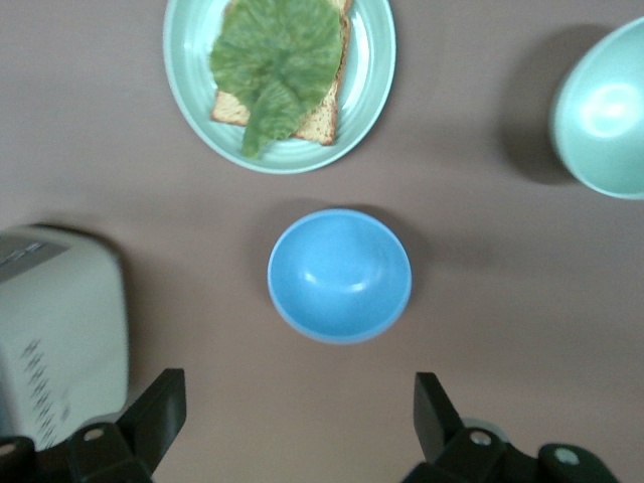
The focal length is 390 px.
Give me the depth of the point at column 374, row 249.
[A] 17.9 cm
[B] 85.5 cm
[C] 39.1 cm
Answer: C
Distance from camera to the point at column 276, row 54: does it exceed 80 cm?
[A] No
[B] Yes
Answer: A
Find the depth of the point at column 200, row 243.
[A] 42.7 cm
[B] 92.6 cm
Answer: A
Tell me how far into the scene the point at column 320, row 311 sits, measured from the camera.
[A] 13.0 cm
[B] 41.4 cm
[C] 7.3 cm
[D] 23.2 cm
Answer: B
